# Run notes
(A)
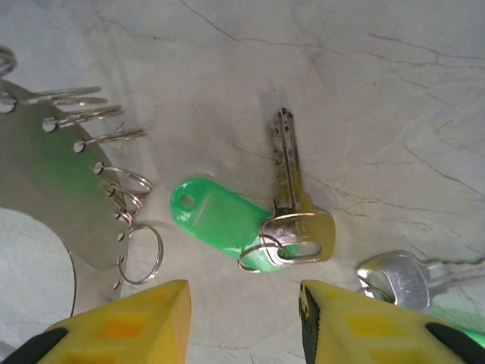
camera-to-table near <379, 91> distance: 8 centimetres
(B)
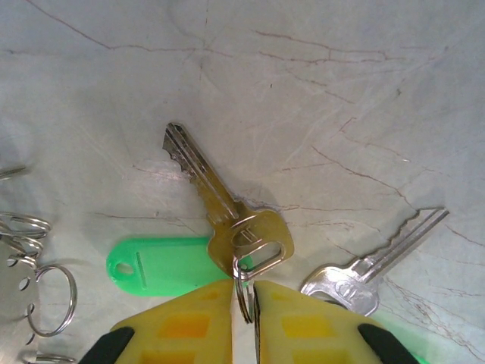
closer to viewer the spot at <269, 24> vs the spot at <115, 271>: the spot at <269, 24>
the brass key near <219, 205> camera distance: 9 centimetres
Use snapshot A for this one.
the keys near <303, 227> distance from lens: 10 centimetres
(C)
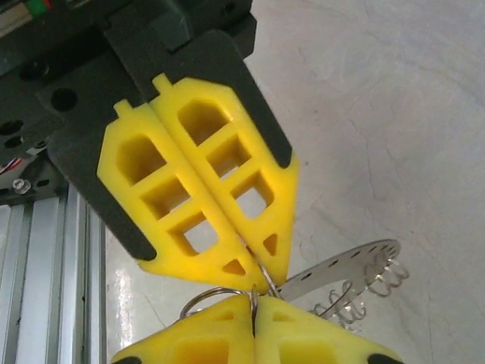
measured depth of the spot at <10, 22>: 9 centimetres
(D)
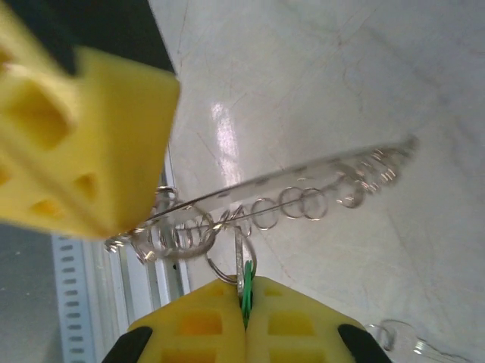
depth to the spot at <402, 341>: 19 centimetres
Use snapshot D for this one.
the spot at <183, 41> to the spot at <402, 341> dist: 28 centimetres
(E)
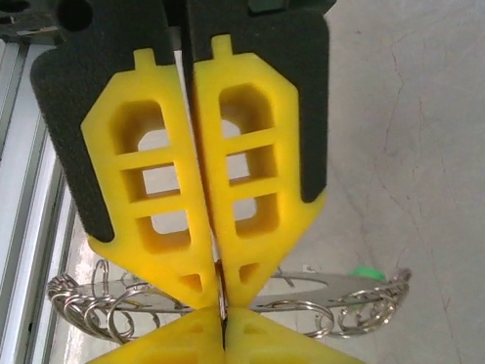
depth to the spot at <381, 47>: 32 centimetres
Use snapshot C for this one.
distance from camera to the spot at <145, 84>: 9 centimetres
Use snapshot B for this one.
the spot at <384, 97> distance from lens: 7 centimetres
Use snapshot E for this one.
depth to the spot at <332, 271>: 26 centimetres
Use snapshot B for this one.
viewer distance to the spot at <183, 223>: 9 centimetres
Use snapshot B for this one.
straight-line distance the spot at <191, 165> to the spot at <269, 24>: 4 centimetres
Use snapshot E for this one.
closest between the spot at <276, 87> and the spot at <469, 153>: the spot at <276, 87>
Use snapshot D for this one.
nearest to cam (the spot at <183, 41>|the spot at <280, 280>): the spot at <280, 280>
